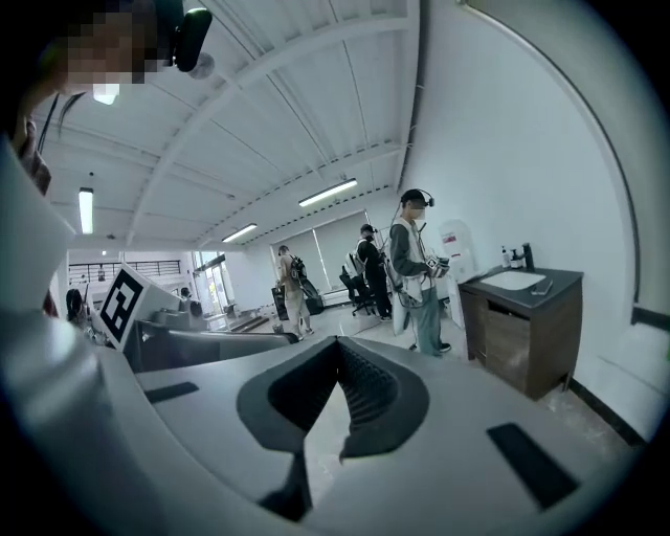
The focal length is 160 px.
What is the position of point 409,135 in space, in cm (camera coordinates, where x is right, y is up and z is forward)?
(123.3, 211.5, 212.0)

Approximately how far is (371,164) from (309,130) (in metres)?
1.67

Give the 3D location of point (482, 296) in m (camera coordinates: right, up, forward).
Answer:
(0.963, -0.241, 0.817)

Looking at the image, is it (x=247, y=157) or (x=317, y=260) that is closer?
(x=247, y=157)

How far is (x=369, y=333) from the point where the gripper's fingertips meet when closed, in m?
2.67

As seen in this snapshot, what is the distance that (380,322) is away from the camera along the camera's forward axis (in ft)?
8.99

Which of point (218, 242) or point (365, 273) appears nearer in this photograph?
point (365, 273)

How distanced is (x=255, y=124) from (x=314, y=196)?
174.0cm

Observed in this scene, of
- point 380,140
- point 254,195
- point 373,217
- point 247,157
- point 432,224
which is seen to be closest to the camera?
point 247,157

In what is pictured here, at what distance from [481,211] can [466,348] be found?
4.558 feet

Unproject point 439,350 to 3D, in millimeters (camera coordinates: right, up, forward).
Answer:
(933, -820, 1183)

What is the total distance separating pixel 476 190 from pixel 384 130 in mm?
1783

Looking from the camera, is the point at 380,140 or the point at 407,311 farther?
the point at 380,140

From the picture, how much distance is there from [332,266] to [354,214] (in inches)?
65.84

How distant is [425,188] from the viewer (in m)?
2.41

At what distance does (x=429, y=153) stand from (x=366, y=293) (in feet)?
9.41

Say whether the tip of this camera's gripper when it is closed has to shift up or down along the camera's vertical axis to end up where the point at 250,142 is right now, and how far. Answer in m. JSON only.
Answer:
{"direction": "up", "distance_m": 1.612}

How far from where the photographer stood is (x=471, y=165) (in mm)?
1078

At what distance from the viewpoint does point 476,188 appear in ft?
3.73

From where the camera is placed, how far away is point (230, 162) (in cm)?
185.0

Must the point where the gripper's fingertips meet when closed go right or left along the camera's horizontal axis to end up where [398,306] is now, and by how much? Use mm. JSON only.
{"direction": "right", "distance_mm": 558}

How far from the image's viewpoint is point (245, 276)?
4.97 meters

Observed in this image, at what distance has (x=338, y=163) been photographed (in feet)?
8.67

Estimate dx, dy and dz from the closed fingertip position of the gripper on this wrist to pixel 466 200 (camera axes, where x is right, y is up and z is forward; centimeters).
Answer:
(141.7, 70.8, 127.1)

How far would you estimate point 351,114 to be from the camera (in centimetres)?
166.0

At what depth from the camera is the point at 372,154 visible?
8.055 ft

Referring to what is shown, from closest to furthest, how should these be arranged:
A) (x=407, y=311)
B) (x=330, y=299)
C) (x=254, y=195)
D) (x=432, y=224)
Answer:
1. (x=407, y=311)
2. (x=432, y=224)
3. (x=254, y=195)
4. (x=330, y=299)
